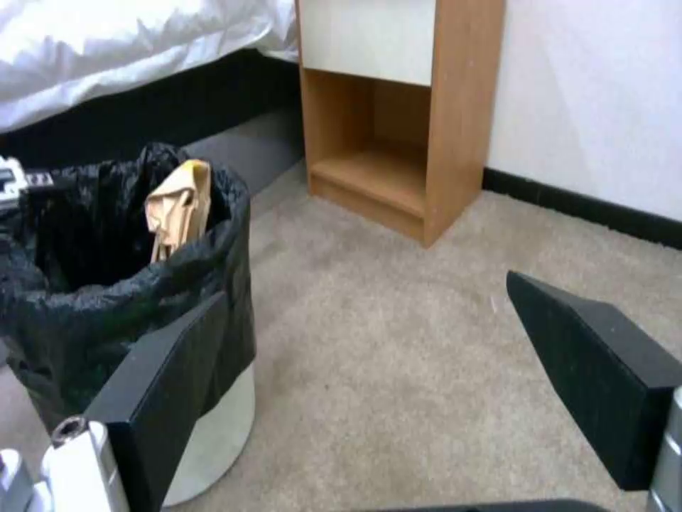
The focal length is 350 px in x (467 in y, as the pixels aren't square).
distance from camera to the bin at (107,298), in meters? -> Roughly 0.281 m from the viewpoint.
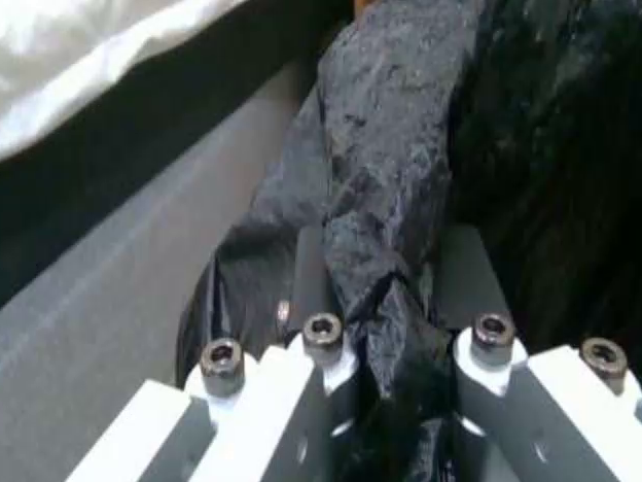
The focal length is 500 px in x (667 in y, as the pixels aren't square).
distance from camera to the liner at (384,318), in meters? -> Roughly 0.101 m from the viewpoint.
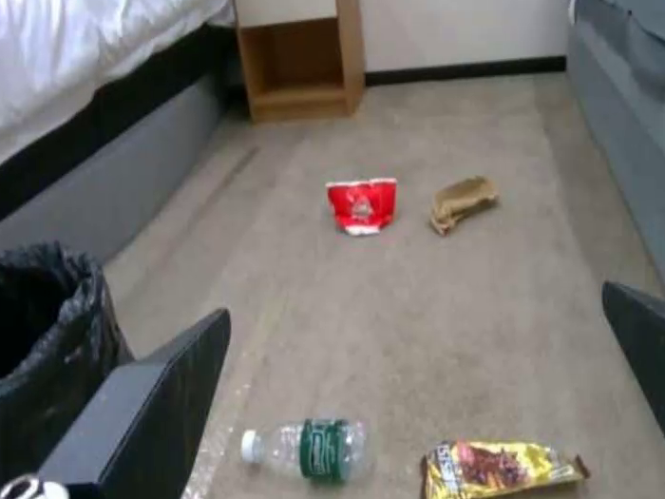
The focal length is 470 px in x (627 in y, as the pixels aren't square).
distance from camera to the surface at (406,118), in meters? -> Roughly 1.649 m from the viewpoint.
